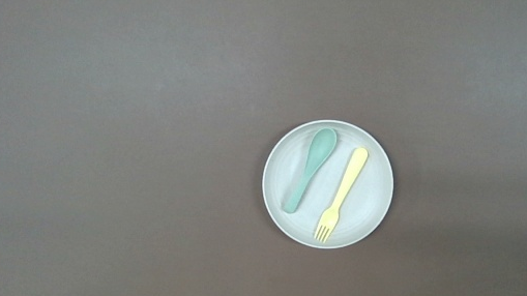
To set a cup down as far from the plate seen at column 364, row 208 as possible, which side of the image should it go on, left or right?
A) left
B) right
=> A
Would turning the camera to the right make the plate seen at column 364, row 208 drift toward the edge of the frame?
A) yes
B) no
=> B
